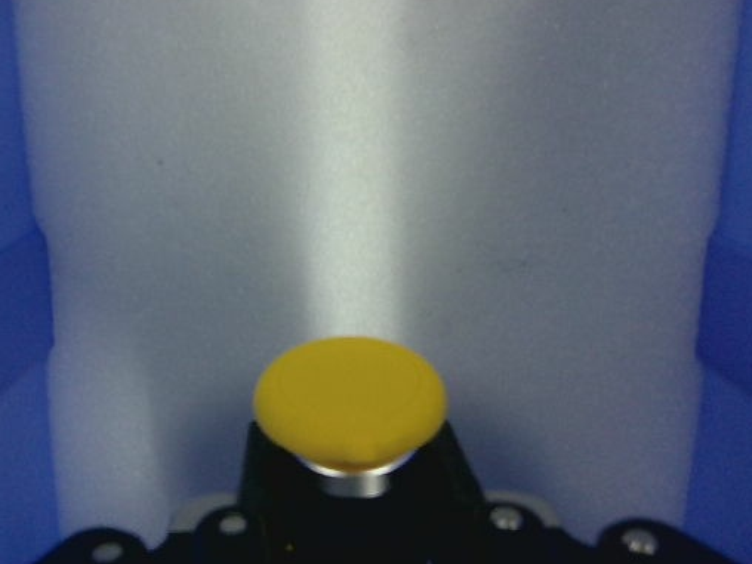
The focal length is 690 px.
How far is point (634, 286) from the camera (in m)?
0.18
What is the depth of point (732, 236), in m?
0.17
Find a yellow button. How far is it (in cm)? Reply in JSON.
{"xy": [353, 400], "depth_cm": 14.5}
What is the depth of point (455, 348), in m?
0.19
